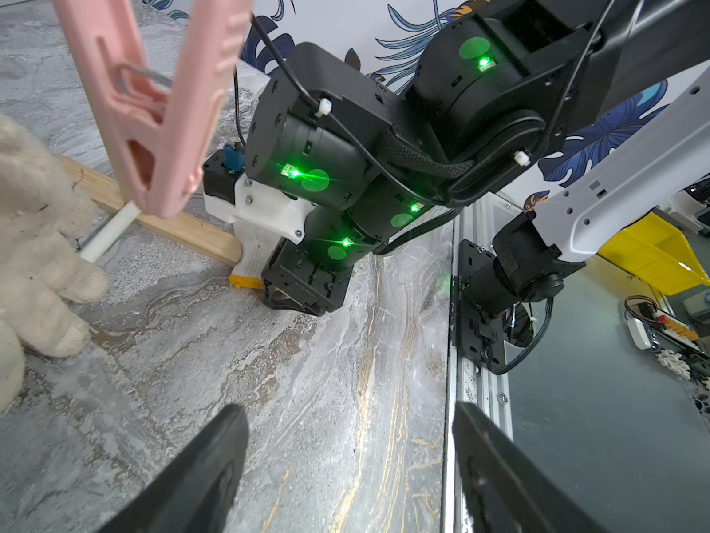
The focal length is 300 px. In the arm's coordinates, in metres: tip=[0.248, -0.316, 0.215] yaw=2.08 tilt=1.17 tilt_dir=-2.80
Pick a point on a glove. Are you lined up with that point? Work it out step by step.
Glove: at (22, 269)
Going straight down, the gripper lands at: (259, 470)
Gap right in the image ≈ -0.171 m
Gap up in the image ≈ 0.086 m
Image right, in the arm's axes = (cos(yaw), sin(yaw)) = (cos(2.08), sin(2.08)) = (-0.487, 0.873)
Image up, in the arm's axes = (-sin(yaw), cos(yaw)) = (-0.873, -0.487)
Move = gap right × image right + gap up × image up = -0.171 × (-0.487, 0.873) + 0.086 × (-0.873, -0.487) = (0.008, -0.191) m
New position = tip + move = (0.248, -0.316) + (0.008, -0.191) = (0.256, -0.507) m
Distance to move = √(0.008² + (-0.191)²) = 0.191 m
Lined up (within 0.02 m)? 0.191 ≥ 0.02, so no
